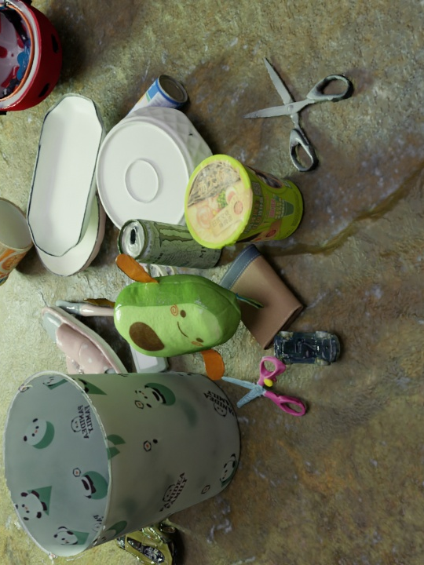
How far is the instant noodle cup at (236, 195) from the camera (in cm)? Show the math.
Edges: (184, 203), (303, 203)
Physical span ≈ 14.8 cm
Span in pixels = 303 − 184 = 119 px
Focal length ≈ 720 px
Distance = focal length × physical span / span in pixels = 720 × 14.8 / 119 = 89.5 cm
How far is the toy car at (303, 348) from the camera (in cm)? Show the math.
Edges: (273, 348), (341, 348)
Physical span ≈ 8.3 cm
Span in pixels = 341 − 273 = 68 px
Distance = focal length × physical span / span in pixels = 720 × 8.3 / 68 = 87.9 cm
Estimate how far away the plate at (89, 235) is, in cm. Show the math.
Edges: (44, 267), (104, 212)
Physical span ≈ 13.9 cm
Span in pixels = √((104 − 44)² + (267 − 212)²) = 81 px
Distance = focal length × physical span / span in pixels = 720 × 13.9 / 81 = 123.6 cm
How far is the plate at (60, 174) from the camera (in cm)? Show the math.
Edges: (78, 95), (50, 255)
Physical span ≈ 26.5 cm
Span in pixels = √((78 − 50)² + (255 − 95)²) = 162 px
Distance = focal length × physical span / span in pixels = 720 × 26.5 / 162 = 117.8 cm
